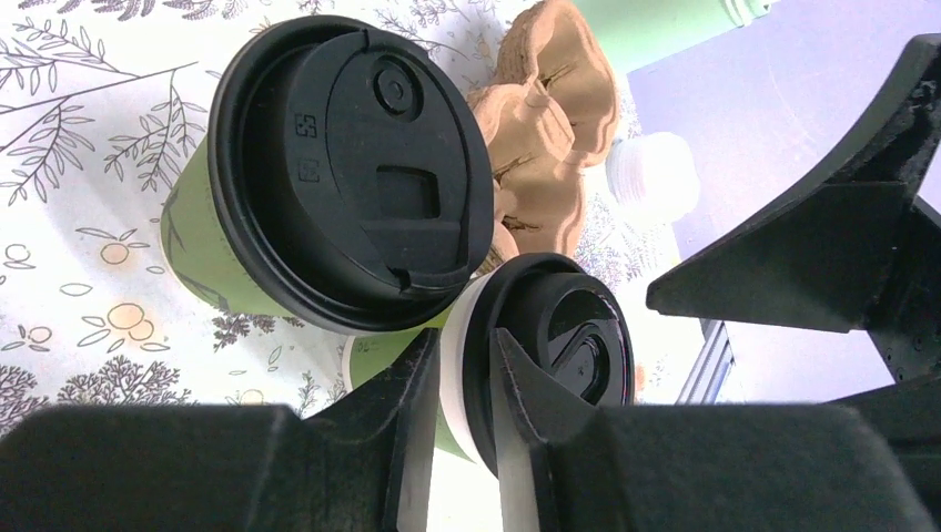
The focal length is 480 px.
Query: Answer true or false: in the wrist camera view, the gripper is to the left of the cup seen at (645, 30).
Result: True
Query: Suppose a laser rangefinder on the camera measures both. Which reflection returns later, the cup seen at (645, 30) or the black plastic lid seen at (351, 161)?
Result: The cup
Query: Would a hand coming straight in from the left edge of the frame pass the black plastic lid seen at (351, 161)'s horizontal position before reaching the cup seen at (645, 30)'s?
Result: Yes
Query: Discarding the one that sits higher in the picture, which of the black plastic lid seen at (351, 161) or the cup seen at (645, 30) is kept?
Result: The black plastic lid
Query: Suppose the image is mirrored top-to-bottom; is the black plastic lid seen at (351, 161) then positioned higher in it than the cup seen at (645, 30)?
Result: Yes
